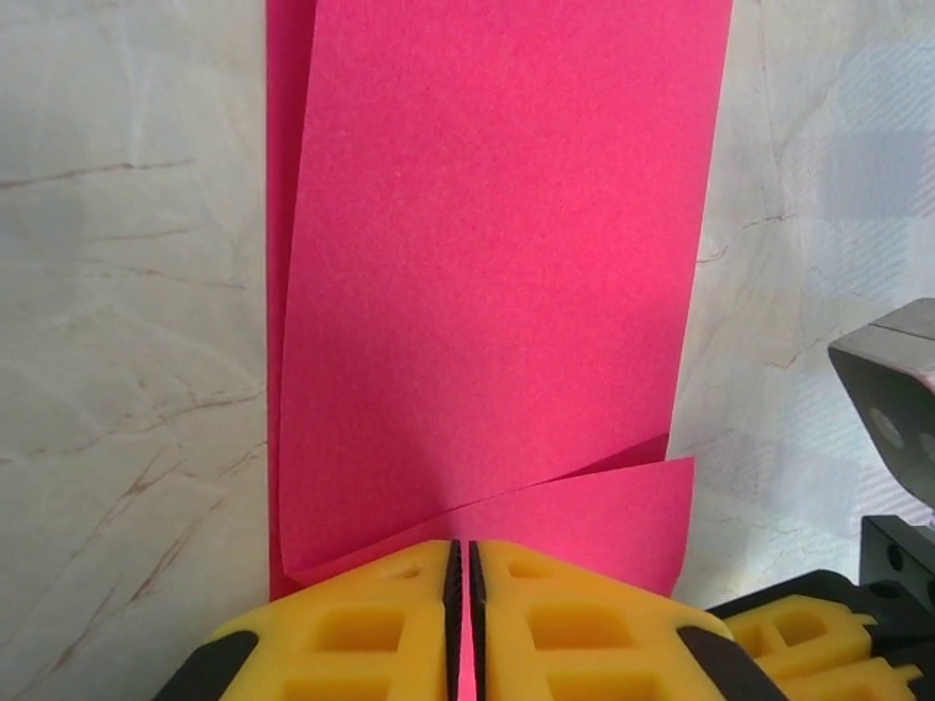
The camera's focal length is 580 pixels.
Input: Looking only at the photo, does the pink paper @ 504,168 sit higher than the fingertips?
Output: yes
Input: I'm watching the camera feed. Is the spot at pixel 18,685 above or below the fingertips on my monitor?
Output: below
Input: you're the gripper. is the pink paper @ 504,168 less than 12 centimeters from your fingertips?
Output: yes
